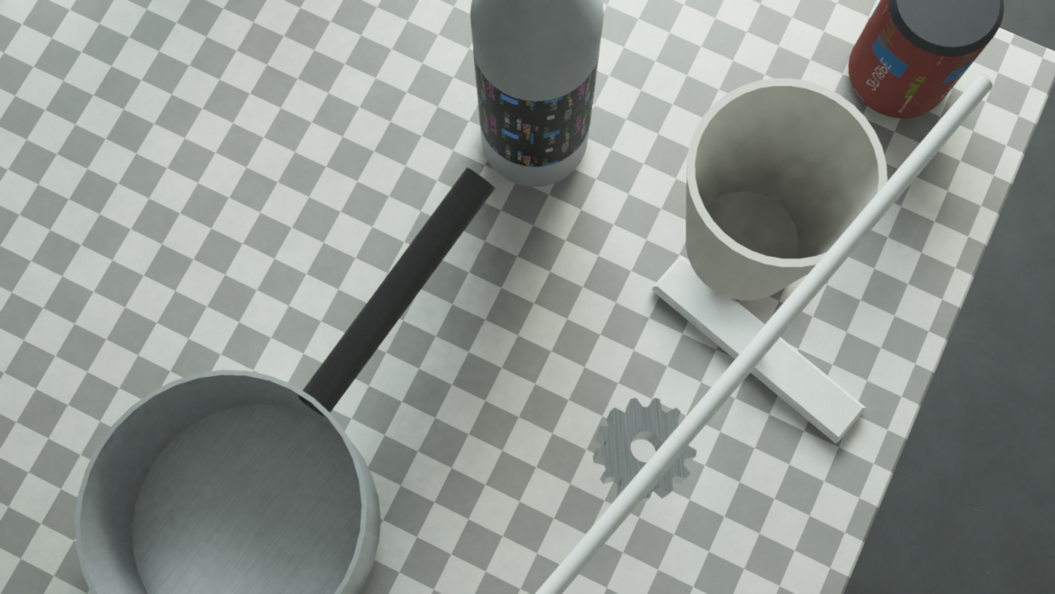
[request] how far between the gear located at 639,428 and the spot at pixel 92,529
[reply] 45.2 centimetres
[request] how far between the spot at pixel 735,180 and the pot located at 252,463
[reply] 43.0 centimetres
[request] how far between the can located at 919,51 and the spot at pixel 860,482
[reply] 28.3 centimetres
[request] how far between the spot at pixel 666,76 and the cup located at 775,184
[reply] 38.5 centimetres
